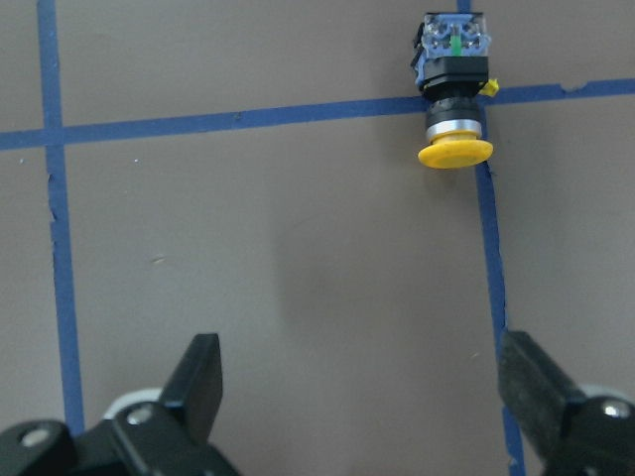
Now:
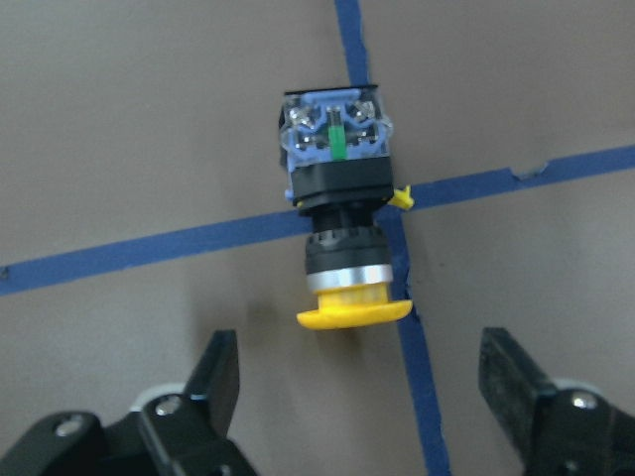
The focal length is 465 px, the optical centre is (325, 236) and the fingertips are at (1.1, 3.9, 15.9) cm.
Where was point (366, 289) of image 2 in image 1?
[466, 134]
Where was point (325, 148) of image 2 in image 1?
[448, 48]
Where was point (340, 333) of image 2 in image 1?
[438, 177]
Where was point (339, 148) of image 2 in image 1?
[457, 49]
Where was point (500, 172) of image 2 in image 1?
[553, 86]
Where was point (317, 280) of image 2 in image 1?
[435, 128]
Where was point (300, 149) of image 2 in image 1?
[433, 47]
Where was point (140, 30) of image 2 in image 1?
out of view
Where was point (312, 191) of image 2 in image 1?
[437, 74]
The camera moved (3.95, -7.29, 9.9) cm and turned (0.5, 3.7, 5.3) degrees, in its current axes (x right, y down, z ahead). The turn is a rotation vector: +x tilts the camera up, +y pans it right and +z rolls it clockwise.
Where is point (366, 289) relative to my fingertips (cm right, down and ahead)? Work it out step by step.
Match in image 1: (466, 134)
Lens distortion: small
Corrected for the turn = (466, 134) rotated by (-0.5, -3.7, -5.3) degrees = (424, 129)
Parallax in y = 129 - 289 = -160 px
Pixels from centre = 129 - 236 = -107 px
Depth = (focal length * move down - pixels from centre * move ahead) / parallax = (465 * (-7.29) - (-107) * 9.9) / (-160) = (-3389.85 - (-1059.3)) / (-160) = -2330.55 / (-160) = 14.6 cm
Right of the camera = (x - centre x) * depth / focal length = (366 - 325) * 14.6 / 465 = 1.3 cm
Down from the camera = (y - centre y) * depth / focal length = (289 - 236) * 14.6 / 465 = 1.7 cm
From the fingertips = (right, down, depth) - fingertips = (1.3, 1.7, 14.6) - (1.1, 3.9, 15.9) = (0.2, -2.2, -1.3) cm
Would closing now pinch that exact spot? no
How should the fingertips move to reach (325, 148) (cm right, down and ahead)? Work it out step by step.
Match in image 1: (448, 48)
Lens distortion: small
Corrected for the turn = (448, 48) rotated by (-0.5, -3.7, -5.3) degrees = (399, 46)
Parallax in y = 46 - 148 = -102 px
Pixels from centre = 46 - 236 = -190 px
Depth = (focal length * move down - pixels from centre * move ahead) / parallax = (465 * (-7.29) - (-190) * 9.9) / (-102) = (-3389.85 - (-1881)) / (-102) = -1508.85 / (-102) = 14.8 cm
Right of the camera = (x - centre x) * depth / focal length = (325 - 325) * 14.8 / 465 = 0.0 cm
Down from the camera = (y - centre y) * depth / focal length = (148 - 236) * 14.8 / 465 = -2.8 cm
From the fingertips = (right, down, depth) - fingertips = (0.0, -2.8, 14.8) - (1.1, 3.9, 15.9) = (-1.1, -6.7, -1.1) cm
Would closing now pinch that exact spot? no
